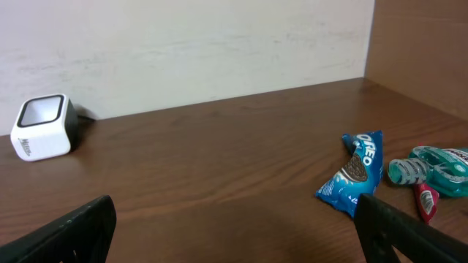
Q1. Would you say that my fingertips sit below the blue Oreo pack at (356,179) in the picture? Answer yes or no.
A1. yes

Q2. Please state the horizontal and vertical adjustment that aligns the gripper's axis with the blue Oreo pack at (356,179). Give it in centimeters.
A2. right by 15.4 centimeters, then down by 10.7 centimeters

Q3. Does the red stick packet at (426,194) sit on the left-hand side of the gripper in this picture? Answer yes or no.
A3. no

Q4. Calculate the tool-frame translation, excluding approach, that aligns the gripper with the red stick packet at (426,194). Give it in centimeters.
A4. right by 23.1 centimeters, then down by 11.5 centimeters

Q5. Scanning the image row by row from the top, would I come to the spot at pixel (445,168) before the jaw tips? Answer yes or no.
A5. yes

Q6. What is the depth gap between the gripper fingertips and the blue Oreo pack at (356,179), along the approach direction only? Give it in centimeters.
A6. 17.2 centimeters

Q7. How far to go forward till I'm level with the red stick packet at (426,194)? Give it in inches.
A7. 6.0 inches

